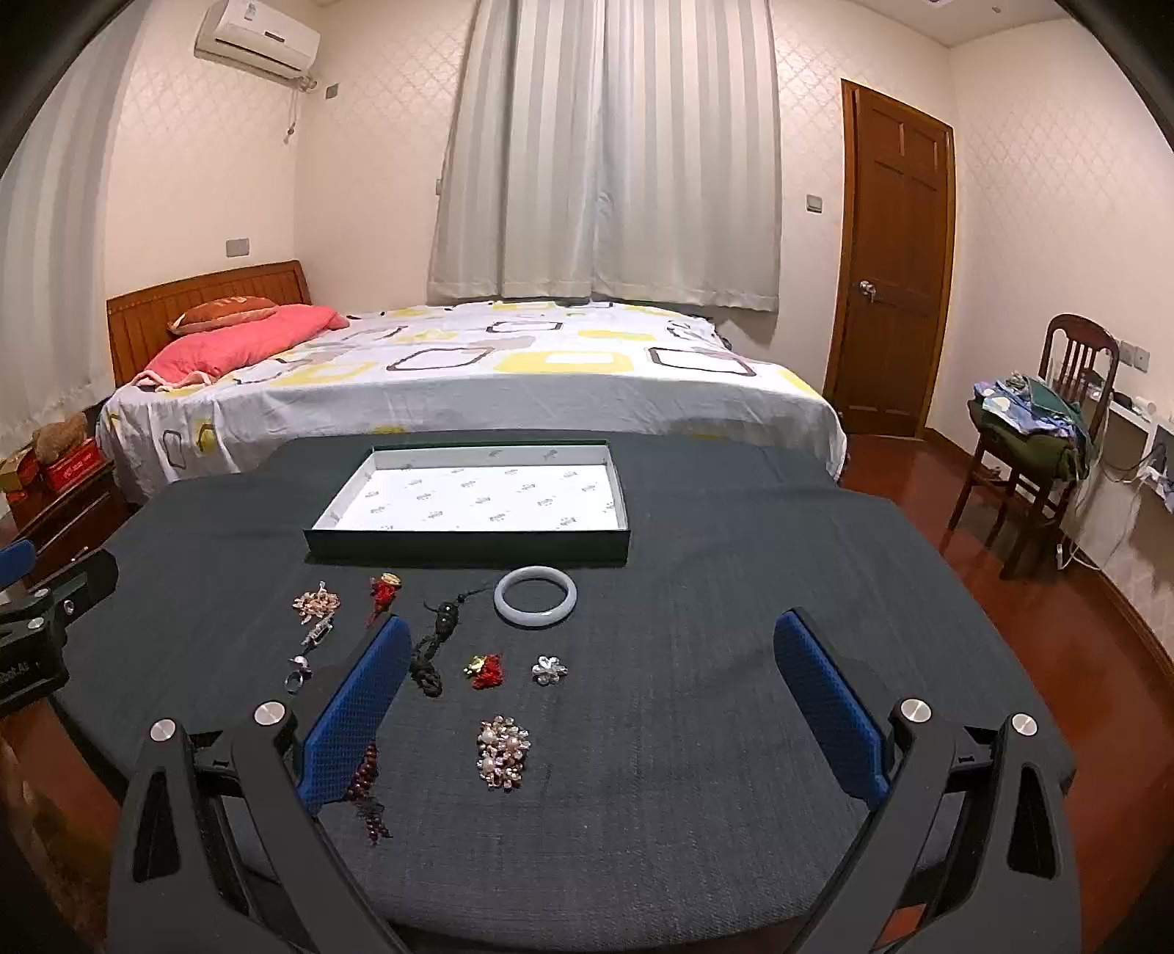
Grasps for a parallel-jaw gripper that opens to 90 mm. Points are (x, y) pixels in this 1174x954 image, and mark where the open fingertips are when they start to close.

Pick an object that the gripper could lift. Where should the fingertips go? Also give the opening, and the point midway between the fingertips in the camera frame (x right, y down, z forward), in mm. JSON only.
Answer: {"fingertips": [[426, 624], [467, 628]], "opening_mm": 35, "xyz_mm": [-115, 105, 328]}

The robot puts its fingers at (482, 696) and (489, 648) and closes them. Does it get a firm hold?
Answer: Yes

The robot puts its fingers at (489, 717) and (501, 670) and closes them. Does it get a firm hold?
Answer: No

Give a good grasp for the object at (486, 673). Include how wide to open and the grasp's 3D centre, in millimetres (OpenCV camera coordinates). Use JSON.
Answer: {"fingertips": [[483, 694], [495, 650]], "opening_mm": 41, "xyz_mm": [-73, 127, 294]}

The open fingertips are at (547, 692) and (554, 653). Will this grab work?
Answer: Yes

